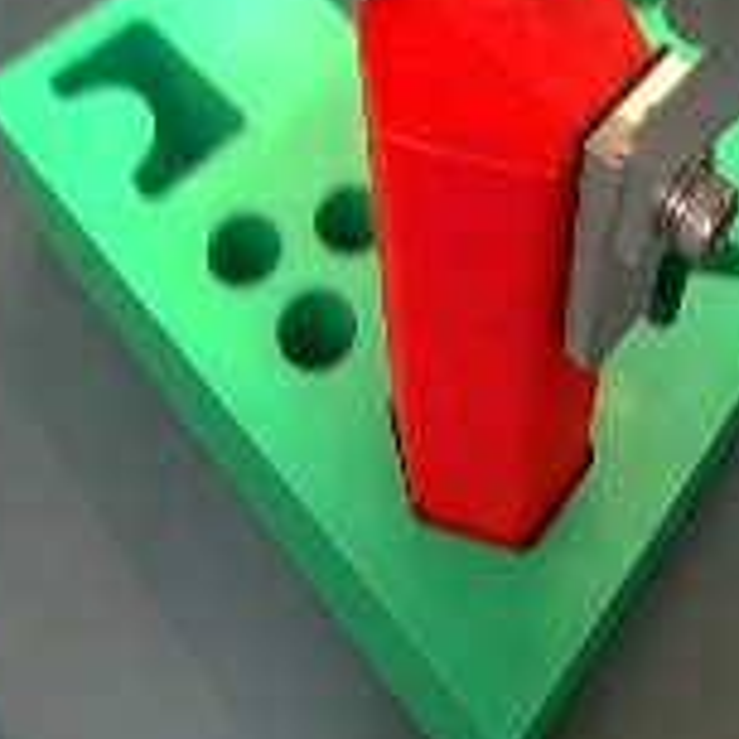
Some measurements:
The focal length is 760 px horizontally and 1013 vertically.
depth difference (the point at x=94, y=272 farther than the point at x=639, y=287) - 12.4 cm
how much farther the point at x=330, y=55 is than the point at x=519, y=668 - 9.3 cm
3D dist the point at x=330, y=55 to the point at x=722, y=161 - 13.1 cm
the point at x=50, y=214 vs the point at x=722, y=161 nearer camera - the point at x=722, y=161
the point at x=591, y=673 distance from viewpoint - 21.0 cm
